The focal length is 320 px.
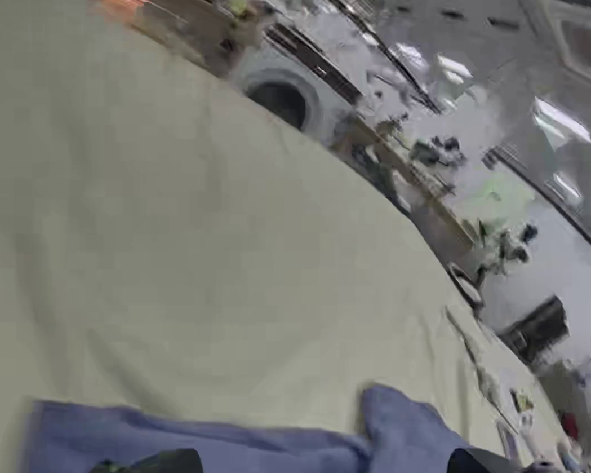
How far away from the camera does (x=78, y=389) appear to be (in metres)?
0.14

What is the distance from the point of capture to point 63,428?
12.0cm

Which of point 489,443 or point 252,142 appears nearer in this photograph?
point 489,443

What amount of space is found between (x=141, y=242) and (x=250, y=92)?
140.8cm

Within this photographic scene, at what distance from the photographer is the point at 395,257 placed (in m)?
0.78

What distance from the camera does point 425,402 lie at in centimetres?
38.4

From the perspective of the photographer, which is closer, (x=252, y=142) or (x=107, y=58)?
(x=107, y=58)

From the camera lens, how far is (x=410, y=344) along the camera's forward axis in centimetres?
48.8

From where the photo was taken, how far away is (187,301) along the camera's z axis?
0.817 feet

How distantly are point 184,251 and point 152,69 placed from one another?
52.1 centimetres

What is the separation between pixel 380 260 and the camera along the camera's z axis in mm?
675

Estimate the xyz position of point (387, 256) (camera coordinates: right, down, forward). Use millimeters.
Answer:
(212, 43, 724)

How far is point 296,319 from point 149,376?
0.18 meters

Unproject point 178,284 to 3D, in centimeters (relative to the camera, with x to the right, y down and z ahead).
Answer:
(-9.8, 3.7, 25.6)

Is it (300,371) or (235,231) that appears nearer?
(300,371)

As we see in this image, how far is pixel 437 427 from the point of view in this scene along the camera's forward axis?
1.145 ft

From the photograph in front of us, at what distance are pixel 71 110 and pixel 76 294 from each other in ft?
0.83

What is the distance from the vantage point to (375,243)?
0.73 m

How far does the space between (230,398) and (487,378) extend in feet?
2.07

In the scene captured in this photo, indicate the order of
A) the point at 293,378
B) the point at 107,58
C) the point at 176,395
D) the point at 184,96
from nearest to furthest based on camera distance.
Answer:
the point at 176,395 < the point at 293,378 < the point at 107,58 < the point at 184,96

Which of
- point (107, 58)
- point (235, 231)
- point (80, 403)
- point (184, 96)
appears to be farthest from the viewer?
point (184, 96)

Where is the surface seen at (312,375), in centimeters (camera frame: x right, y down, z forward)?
(1.5, 13.2, 28.6)

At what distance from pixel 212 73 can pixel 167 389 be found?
68.75 inches
